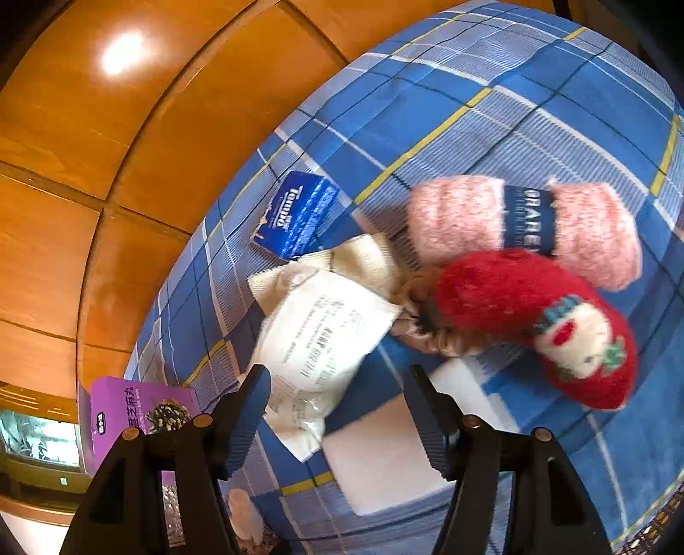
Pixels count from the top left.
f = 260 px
The scene depth at the surface at (178, 197) is 335 millimetres.
The surface at (225, 153) lies at roughly 323 millimetres from the camera.
The camera is separated from the surface at (411, 483) by 106 millimetres.
